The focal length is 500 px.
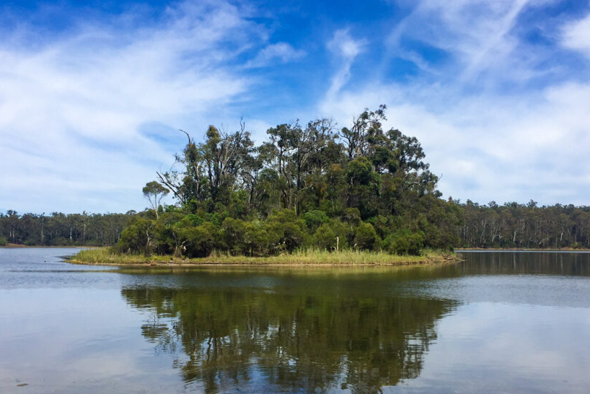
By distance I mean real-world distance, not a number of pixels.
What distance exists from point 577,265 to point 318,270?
2829 centimetres

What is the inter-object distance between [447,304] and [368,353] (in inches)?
377

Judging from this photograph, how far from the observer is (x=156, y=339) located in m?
12.3

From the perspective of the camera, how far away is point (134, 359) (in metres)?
10.3

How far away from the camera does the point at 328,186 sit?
184ft

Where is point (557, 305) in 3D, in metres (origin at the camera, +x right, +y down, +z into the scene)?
(10.36, 4.29, 19.71)

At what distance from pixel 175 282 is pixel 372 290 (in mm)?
10885

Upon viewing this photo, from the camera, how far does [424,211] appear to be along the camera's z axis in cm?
6644

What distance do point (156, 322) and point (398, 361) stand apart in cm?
768

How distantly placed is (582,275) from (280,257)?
24206 millimetres

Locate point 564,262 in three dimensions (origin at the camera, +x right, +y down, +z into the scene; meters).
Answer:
(31.35, 7.61, 58.16)

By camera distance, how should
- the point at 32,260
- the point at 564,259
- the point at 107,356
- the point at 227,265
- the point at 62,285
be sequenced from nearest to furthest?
the point at 107,356
the point at 62,285
the point at 227,265
the point at 32,260
the point at 564,259

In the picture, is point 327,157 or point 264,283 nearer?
point 264,283

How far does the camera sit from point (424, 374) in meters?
9.45

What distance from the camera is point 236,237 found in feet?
155

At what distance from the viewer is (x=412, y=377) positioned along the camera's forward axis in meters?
9.21

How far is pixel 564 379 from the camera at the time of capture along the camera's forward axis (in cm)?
929

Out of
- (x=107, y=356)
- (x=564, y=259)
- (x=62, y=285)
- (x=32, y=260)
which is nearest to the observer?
(x=107, y=356)

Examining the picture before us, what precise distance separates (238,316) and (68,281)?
16496 millimetres

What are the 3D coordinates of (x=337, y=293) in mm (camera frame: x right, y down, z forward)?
(1969, 4418, 22942)

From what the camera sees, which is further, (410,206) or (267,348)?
(410,206)

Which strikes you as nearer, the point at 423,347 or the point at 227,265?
the point at 423,347

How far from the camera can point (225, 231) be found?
154 feet
